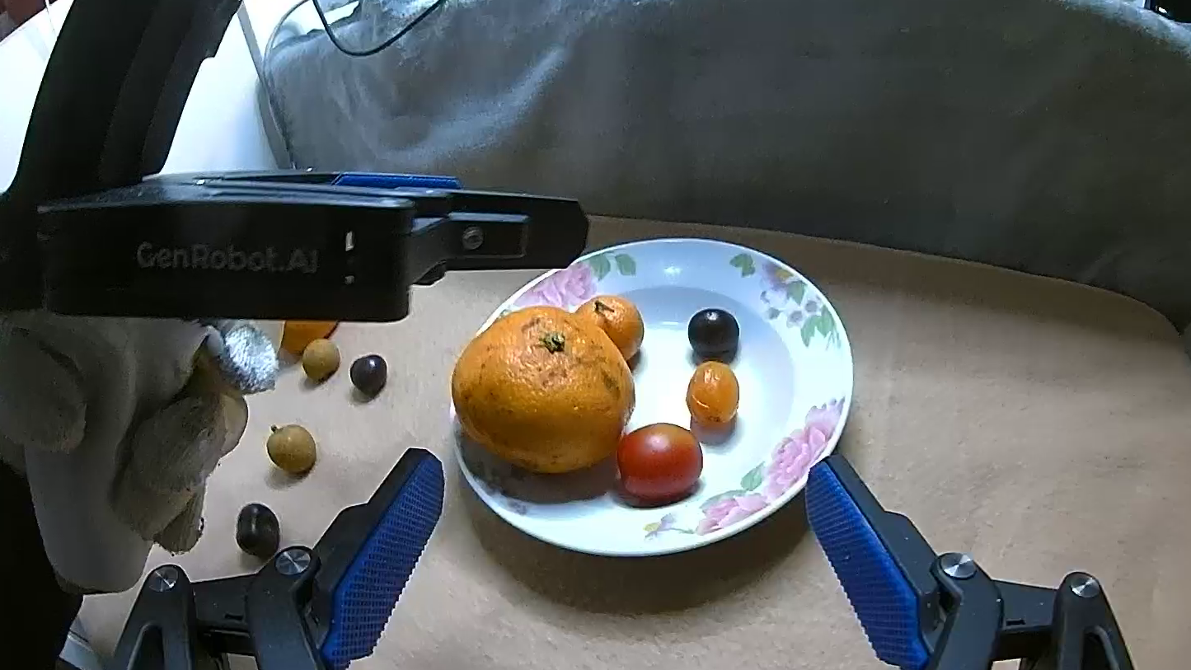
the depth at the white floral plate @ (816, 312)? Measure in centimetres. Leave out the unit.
22.1
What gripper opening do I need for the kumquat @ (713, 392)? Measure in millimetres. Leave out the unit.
22
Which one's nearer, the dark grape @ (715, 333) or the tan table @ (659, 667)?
tan table
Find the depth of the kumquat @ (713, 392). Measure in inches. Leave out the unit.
8.2
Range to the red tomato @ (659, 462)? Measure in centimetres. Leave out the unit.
18.2
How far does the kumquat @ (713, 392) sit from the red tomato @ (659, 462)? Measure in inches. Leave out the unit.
1.7
